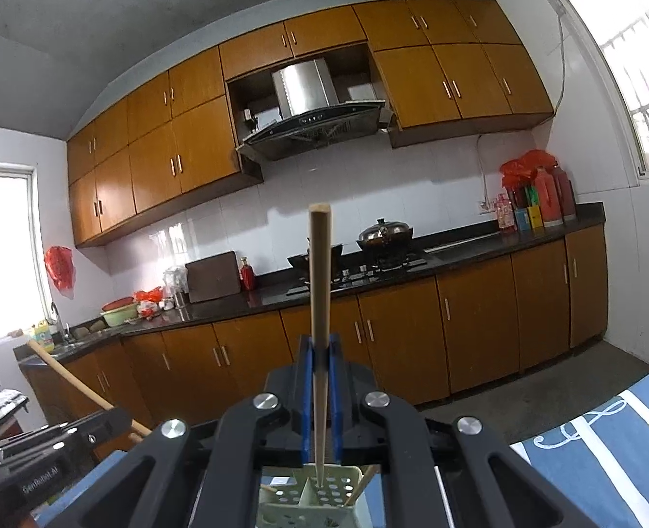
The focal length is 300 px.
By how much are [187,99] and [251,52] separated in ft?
1.645

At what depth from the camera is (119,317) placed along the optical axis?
5.944 ft

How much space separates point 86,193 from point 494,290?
2.780 metres

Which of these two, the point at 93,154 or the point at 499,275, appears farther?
the point at 93,154

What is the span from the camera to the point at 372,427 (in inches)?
2.75

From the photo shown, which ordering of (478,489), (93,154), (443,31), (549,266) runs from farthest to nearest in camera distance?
(93,154), (443,31), (549,266), (478,489)

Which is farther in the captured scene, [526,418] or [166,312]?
[166,312]

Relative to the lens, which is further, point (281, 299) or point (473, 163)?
point (473, 163)

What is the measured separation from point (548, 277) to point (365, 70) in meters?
1.745

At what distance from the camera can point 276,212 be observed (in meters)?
1.939

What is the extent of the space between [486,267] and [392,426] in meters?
1.428

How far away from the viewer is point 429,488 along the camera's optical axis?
0.045 metres

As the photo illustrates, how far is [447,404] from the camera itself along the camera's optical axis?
1.368m

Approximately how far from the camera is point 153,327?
1521mm

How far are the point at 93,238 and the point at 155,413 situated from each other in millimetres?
1362

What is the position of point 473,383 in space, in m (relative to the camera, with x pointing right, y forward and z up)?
(0.790, 1.342, -0.627)

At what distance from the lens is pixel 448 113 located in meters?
1.406

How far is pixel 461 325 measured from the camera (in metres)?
1.317

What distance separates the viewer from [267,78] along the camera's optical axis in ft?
5.263

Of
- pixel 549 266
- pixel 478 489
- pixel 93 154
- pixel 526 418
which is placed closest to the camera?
pixel 478 489

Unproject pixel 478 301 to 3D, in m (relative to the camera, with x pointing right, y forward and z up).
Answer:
(0.743, 1.295, -0.179)

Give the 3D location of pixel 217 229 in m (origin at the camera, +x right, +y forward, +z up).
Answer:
(-0.756, 2.001, 0.249)

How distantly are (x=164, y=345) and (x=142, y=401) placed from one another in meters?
0.530
